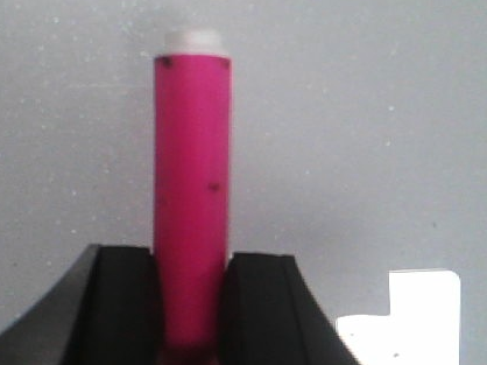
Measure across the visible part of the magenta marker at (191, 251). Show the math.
True size ≈ 1.4 cm
Endpoints: (154, 251), (226, 251)
Size in the image = 226 - 154 = 72 px
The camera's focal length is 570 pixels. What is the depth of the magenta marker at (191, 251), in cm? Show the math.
Distance from the camera = focal length * true size / size in the image = 570 * 1.4 / 72 = 11.1 cm
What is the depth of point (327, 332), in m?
0.089
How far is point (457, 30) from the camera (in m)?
0.122
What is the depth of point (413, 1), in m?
0.120
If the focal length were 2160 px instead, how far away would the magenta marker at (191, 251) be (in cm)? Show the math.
Distance from the camera = focal length * true size / size in the image = 2160 * 1.4 / 72 = 42.0 cm
